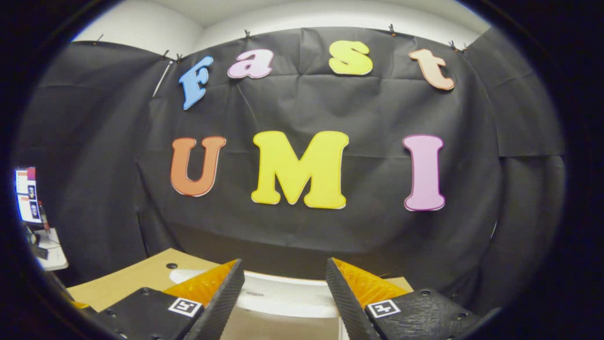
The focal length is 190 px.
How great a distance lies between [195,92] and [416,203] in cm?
114.0

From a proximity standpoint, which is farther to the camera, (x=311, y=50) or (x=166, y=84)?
(x=166, y=84)

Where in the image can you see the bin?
(287, 313)

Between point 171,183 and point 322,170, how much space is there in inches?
28.39

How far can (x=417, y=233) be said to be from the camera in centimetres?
53.9

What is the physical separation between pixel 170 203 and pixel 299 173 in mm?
671

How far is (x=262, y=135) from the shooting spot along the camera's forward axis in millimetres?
686

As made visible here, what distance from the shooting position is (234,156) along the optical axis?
70.7cm

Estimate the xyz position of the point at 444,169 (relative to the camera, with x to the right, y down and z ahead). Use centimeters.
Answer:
(51.5, -1.4, 51.7)

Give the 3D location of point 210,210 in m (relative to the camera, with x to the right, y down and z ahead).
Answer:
(-0.395, 0.193, 0.703)

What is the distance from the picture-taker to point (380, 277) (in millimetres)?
573

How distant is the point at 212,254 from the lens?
27.48 inches

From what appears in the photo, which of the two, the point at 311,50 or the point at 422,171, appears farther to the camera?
the point at 311,50

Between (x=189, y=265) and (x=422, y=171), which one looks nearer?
(x=422, y=171)

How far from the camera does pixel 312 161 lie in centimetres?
64.5

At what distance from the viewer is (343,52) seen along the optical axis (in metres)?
0.638

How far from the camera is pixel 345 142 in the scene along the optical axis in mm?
626

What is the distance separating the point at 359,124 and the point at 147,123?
3.757 feet
